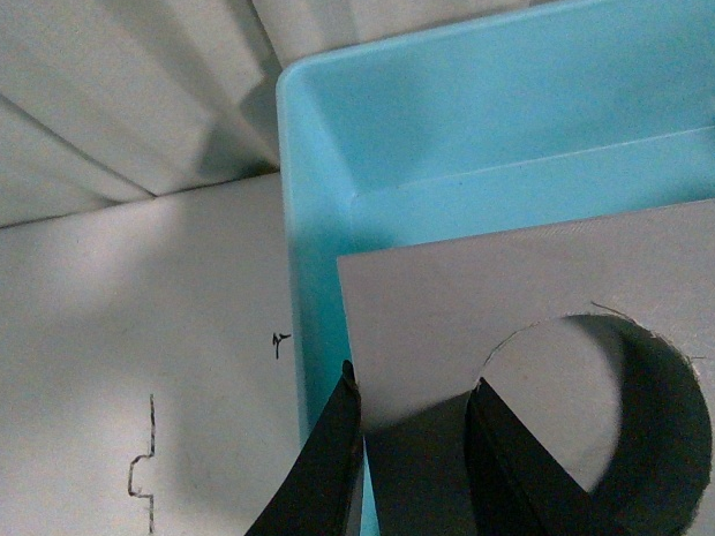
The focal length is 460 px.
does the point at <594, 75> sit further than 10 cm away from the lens yes
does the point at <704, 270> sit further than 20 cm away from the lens no
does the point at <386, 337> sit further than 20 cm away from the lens no
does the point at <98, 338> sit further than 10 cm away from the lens yes
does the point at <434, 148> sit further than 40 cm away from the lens no
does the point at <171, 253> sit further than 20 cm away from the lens yes
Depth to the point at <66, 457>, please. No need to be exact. Roughly 26 cm.
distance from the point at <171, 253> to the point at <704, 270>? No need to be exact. I get 28 cm.
